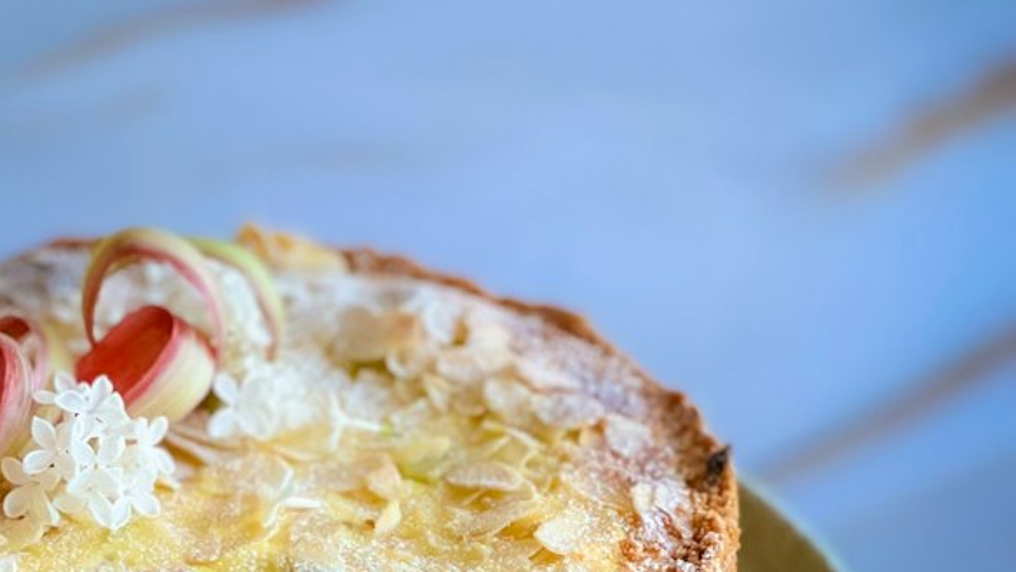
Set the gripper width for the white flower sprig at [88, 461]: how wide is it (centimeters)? I'd put it at 4 cm.
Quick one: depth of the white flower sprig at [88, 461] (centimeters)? I'd estimate 77 cm.
